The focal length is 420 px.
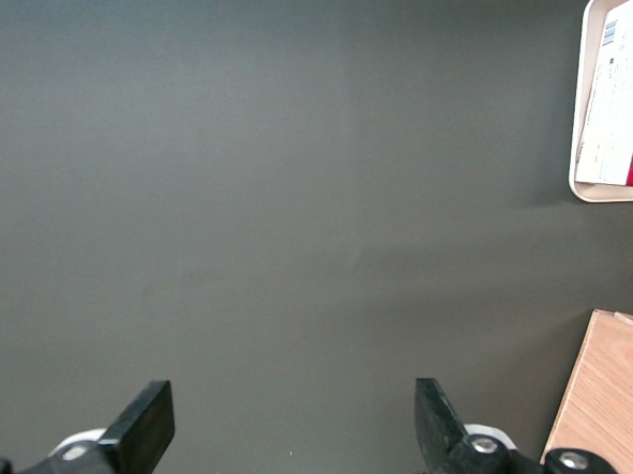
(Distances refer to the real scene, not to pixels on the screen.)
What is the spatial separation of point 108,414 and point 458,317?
543 mm

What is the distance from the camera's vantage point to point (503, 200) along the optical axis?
55.6 cm

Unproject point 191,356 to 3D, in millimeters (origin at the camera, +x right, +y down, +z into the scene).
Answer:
(-184, 177, 606)

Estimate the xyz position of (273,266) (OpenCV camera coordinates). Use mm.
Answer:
(-60, 42, 580)

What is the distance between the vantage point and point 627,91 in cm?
44.9

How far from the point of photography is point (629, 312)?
57.8cm

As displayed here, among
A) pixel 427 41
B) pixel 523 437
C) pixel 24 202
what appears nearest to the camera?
pixel 427 41

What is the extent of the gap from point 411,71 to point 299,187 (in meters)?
0.206

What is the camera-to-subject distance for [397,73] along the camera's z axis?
0.530 m

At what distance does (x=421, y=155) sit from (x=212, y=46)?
300 millimetres

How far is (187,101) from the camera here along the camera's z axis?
1.772 feet

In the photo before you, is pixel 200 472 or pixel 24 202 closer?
pixel 24 202

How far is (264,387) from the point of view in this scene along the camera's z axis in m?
0.615

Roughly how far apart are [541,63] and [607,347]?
0.382 metres

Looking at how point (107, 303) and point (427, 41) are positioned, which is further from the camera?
point (107, 303)

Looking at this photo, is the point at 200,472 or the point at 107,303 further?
the point at 200,472

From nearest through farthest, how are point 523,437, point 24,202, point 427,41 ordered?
1. point 427,41
2. point 24,202
3. point 523,437

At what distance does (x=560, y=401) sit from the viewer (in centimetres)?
60.7

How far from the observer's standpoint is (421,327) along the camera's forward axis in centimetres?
59.3

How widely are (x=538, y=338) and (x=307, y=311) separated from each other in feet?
1.102

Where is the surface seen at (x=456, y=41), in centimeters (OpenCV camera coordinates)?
(17.6, -24.5, 52.2)

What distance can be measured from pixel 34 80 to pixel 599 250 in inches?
30.91

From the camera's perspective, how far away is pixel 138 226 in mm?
573
